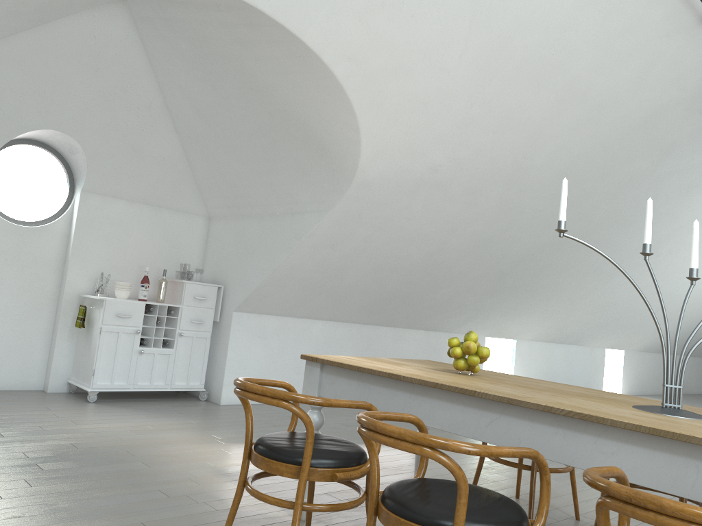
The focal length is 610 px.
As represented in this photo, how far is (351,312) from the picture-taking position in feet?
22.6

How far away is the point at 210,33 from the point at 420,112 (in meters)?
1.59

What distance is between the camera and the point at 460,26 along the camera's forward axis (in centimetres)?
396

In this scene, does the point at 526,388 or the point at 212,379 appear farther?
the point at 212,379

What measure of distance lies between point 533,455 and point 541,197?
15.4 ft

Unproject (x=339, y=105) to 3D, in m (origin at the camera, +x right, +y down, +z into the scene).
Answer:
(-0.08, -0.99, 4.29)

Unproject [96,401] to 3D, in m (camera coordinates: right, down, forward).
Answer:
(-2.26, 1.38, 5.38)

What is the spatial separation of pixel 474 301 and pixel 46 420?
5071mm

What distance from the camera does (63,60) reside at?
15.5 ft

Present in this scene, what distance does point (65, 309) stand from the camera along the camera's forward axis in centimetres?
561

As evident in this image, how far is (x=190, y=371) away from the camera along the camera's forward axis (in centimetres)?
590

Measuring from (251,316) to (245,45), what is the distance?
2.96 metres

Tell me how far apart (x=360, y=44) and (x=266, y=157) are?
174 centimetres

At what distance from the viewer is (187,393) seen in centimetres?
635

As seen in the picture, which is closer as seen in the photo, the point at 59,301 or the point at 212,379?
the point at 59,301

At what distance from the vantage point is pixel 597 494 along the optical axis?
4130mm

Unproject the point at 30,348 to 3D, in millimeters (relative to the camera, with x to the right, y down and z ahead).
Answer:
(-2915, 948, 5527)

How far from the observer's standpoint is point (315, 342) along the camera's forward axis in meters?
6.73

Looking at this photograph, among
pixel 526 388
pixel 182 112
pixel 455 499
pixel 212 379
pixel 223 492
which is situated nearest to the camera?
pixel 455 499

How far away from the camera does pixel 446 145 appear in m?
4.94

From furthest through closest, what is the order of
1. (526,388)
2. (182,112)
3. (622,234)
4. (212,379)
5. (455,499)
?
(622,234) > (212,379) > (182,112) > (526,388) > (455,499)

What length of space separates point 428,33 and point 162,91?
2498mm
